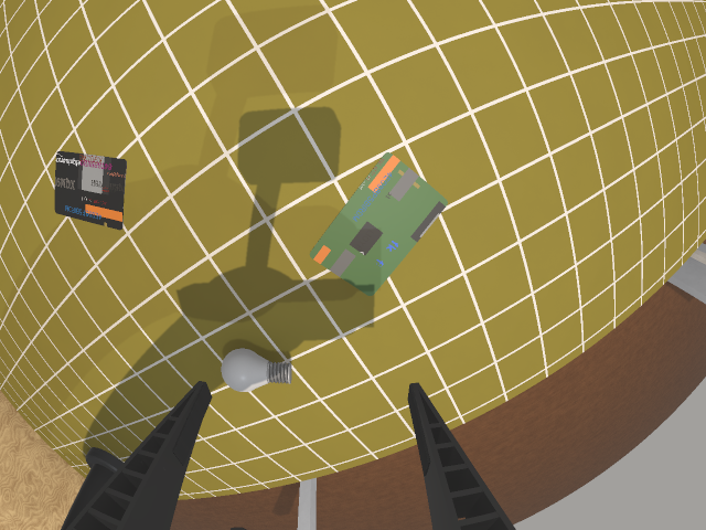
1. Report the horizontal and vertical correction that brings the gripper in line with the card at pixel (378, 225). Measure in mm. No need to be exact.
40 millimetres right, then 45 millimetres up
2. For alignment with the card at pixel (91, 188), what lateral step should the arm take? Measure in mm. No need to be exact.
180 millimetres left
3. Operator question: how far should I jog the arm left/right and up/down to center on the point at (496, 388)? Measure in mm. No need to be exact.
165 millimetres right, then 115 millimetres down
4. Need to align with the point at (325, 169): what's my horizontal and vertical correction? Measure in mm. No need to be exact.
6 millimetres right, then 82 millimetres up
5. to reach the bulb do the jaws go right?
no
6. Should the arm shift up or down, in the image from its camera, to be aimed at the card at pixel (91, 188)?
up
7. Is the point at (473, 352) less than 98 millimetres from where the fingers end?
no
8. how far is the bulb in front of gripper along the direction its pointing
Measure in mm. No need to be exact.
69 millimetres
